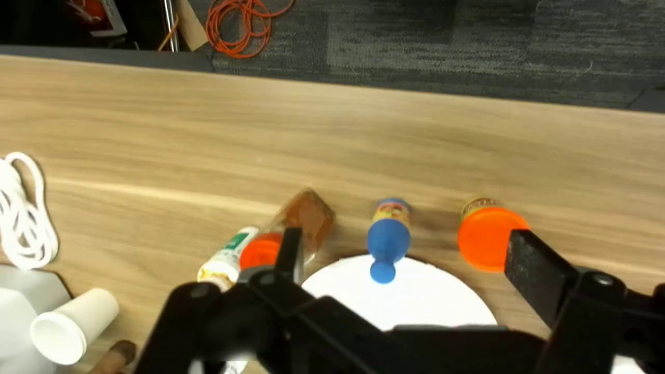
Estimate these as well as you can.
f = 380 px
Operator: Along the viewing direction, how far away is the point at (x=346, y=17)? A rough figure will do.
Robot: Looking through the camera, the point at (x=346, y=17) is about 129 centimeters away.
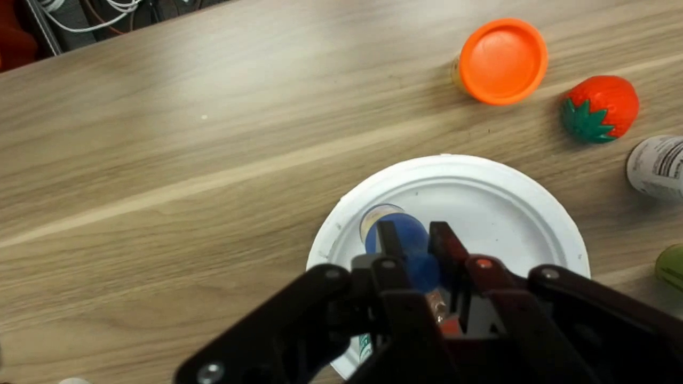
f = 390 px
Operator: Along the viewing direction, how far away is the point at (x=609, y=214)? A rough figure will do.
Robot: Looking through the camera, the point at (x=609, y=214) is about 31 centimeters away.
